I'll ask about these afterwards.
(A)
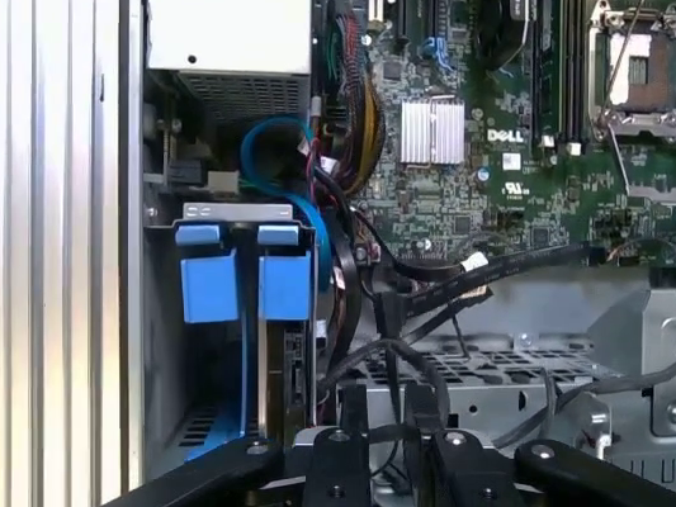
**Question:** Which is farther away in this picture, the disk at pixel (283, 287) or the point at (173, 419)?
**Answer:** Of the disk at pixel (283, 287) and the point at (173, 419), the more distant from the viewpoint is the point at (173, 419).

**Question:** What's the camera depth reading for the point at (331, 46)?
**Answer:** The camera is separated from the point at (331, 46) by 291 millimeters.

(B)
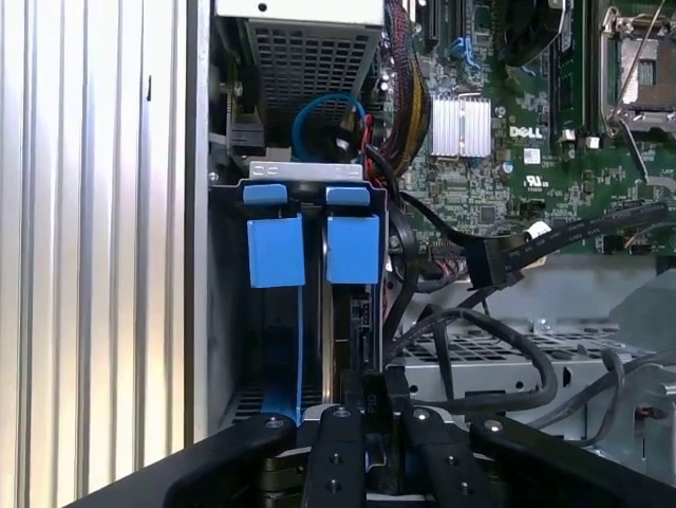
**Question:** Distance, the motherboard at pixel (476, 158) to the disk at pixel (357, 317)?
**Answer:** The Euclidean distance from the motherboard at pixel (476, 158) to the disk at pixel (357, 317) measures 194 millimeters.

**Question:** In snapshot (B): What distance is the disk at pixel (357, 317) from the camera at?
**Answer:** The depth of the disk at pixel (357, 317) is 169 millimeters.

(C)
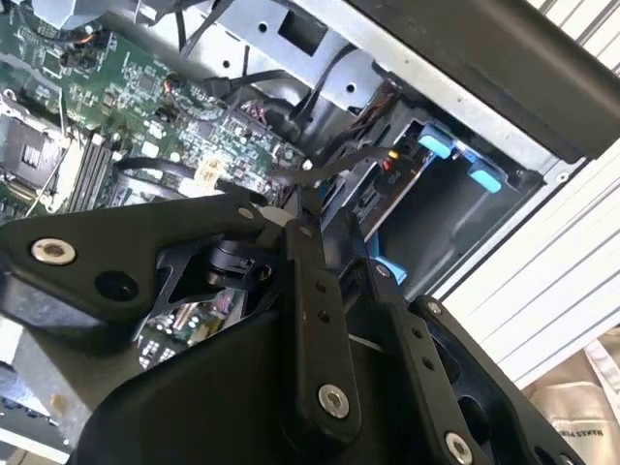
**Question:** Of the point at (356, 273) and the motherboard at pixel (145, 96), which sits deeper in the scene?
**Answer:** Between the point at (356, 273) and the motherboard at pixel (145, 96), the one lying at greater depth is the motherboard at pixel (145, 96).

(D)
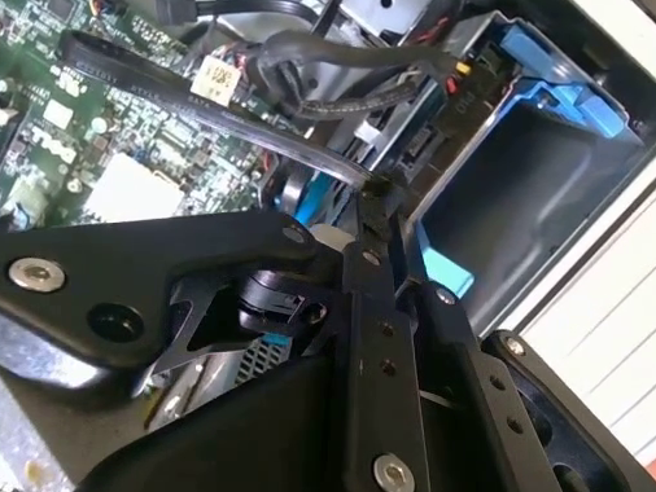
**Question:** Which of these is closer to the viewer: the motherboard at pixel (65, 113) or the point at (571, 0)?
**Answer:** Weighing the motherboard at pixel (65, 113) against the point at (571, 0) for camera distance, the nearer is the point at (571, 0).

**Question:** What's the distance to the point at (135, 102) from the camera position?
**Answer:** The point at (135, 102) lies at roughly 298 millimeters from the camera.

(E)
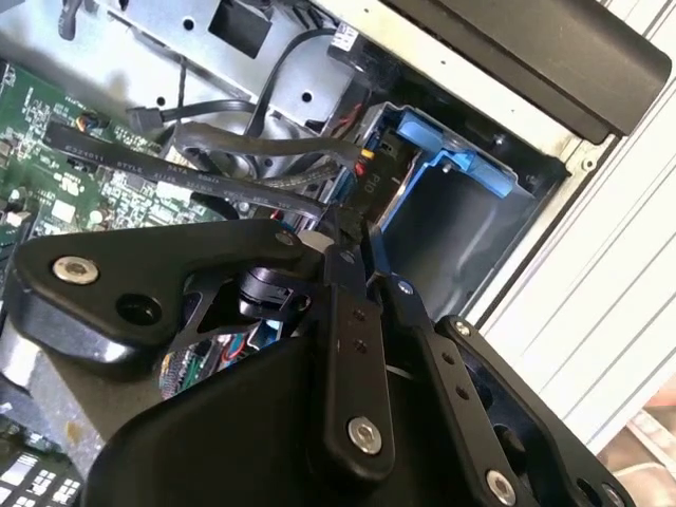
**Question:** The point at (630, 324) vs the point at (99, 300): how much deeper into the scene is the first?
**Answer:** Compared with the point at (99, 300), the point at (630, 324) is farther from the lens by 285 millimeters.

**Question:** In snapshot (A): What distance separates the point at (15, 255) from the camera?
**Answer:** The estimated depth of the point at (15, 255) from the camera is 343 millimeters.

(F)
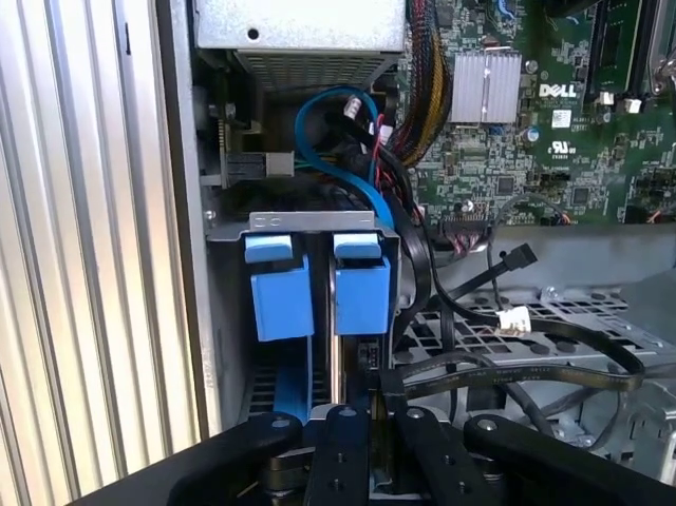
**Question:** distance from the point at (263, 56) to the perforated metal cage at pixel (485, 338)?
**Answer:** The distance separating the point at (263, 56) and the perforated metal cage at pixel (485, 338) is roughly 208 millimeters.

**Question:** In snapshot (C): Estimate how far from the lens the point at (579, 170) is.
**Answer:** The point at (579, 170) is at a depth of 172 millimeters.

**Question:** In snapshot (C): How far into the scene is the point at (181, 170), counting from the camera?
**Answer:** The distance between the lens and the point at (181, 170) is 218 millimeters.

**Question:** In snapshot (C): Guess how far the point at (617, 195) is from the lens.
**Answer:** From the lens, the point at (617, 195) is about 343 millimeters away.

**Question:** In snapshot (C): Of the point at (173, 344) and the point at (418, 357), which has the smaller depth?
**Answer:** Of the point at (173, 344) and the point at (418, 357), the lower depth value goes to the point at (418, 357).

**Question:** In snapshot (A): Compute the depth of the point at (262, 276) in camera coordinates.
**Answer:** From where the picture was taken, the point at (262, 276) is about 204 millimeters away.

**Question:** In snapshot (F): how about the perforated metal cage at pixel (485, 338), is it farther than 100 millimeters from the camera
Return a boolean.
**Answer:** True

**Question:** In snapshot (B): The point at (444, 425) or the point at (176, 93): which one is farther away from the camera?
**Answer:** Between the point at (444, 425) and the point at (176, 93), the one lying at greater depth is the point at (176, 93).

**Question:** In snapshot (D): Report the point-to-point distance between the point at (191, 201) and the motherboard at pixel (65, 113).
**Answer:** The point at (191, 201) and the motherboard at pixel (65, 113) sit about 84 millimeters from each other.

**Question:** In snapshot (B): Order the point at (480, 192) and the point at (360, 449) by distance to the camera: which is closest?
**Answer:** Of the point at (480, 192) and the point at (360, 449), the camera is closer to the point at (360, 449).

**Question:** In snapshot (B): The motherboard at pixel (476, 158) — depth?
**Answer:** The distance between the lens and the motherboard at pixel (476, 158) is 308 millimeters.

